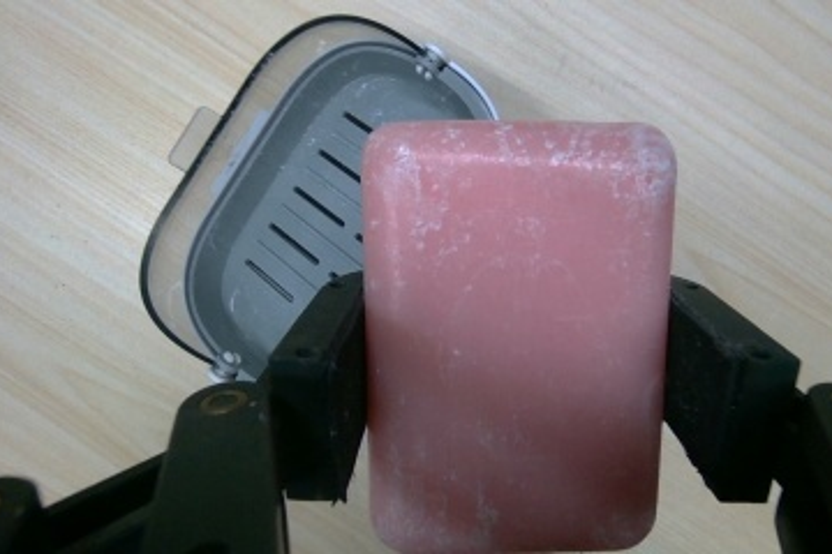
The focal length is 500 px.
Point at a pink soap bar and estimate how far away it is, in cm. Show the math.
Location: (518, 211)
Opposite edges: (368, 337), (664, 337)
Span in the image = 664 - 368 = 296 px
Real span ≈ 4.5 cm
Distance from the camera = focal length × real span / span in the image = 500 × 4.5 / 296 = 7.6 cm
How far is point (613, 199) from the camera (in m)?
0.072
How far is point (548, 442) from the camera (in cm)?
7.6
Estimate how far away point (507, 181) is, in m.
0.072
